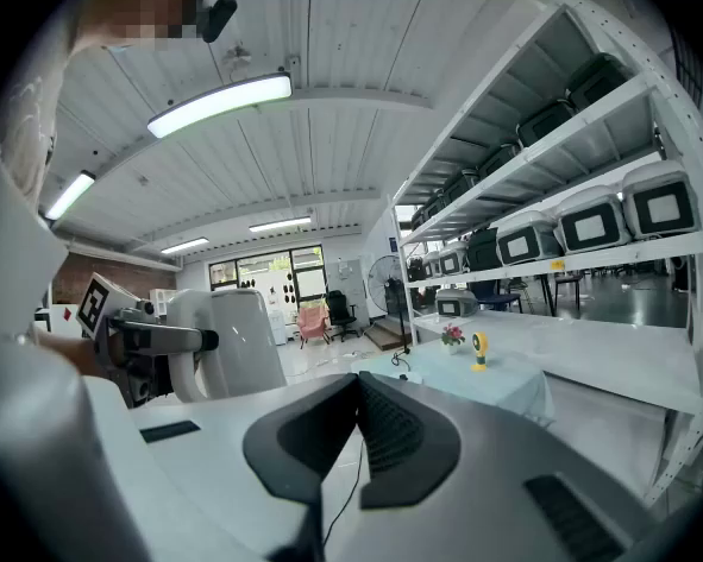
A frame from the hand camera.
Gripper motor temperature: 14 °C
What depth would a depth sensor at the camera report for point (449, 235)?
The distance from the camera to point (449, 235) comes out to 173 cm.
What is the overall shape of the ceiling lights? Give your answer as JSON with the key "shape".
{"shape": "long and narrow"}
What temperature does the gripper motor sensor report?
The gripper motor sensor reports 14 °C.
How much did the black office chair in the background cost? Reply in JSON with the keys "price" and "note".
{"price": null, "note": "The photo can't show what the chair cost."}
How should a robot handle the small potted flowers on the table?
Grip the pot gently, avoiding the flowers.
